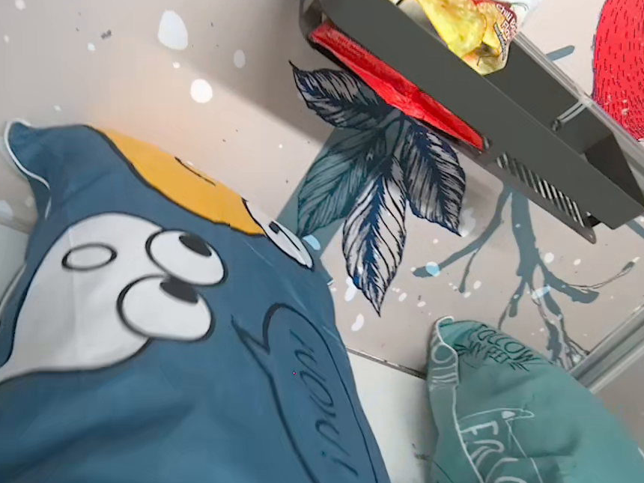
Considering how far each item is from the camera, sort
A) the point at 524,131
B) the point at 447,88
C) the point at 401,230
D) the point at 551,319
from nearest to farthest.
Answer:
the point at 447,88
the point at 524,131
the point at 401,230
the point at 551,319

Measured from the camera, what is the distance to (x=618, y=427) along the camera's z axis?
652mm

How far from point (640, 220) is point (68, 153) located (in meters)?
0.778

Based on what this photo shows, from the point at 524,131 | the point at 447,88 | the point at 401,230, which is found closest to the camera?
the point at 447,88

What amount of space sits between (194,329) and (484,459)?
15.97 inches

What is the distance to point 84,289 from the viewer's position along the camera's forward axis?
0.942 feet

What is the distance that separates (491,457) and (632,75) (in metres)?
0.463

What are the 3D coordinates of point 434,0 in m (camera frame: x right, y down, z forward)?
(0.083, -0.169, 0.388)

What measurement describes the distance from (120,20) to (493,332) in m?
0.649

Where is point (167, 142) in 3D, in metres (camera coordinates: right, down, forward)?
(-0.170, -0.100, 0.546)

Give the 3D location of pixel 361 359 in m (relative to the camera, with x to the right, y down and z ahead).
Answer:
(0.056, 0.163, 0.741)

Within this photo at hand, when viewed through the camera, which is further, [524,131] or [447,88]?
[524,131]

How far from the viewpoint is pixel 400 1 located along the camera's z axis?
0.375 meters

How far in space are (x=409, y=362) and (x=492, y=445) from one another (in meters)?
0.278

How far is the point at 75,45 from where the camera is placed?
47.1 cm

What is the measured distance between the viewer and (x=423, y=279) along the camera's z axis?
0.756 metres

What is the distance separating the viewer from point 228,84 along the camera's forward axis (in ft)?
1.744

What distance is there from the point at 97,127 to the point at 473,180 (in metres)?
0.464

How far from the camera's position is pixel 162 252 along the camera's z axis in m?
0.348

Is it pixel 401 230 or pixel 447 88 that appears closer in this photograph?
pixel 447 88

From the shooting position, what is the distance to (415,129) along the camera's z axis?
61.9cm

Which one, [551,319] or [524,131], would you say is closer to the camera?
[524,131]

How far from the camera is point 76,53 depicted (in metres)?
0.476
